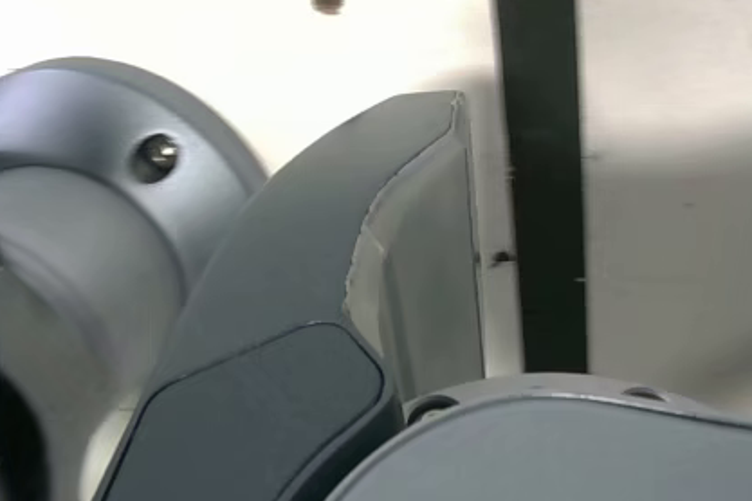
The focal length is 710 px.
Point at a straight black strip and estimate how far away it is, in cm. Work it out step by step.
Pixel: (534, 9)
Opposite edges: (510, 155), (580, 152)
Size in the image = √((580 − 510)² + (155 − 152)²) = 70 px
Real size ≈ 1.8 cm
Distance from the camera = focal length × real size ÷ size in the image = 710 × 1.8 ÷ 70 = 18.3 cm
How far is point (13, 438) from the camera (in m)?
0.13
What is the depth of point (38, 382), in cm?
13.7
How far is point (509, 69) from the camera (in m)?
0.17
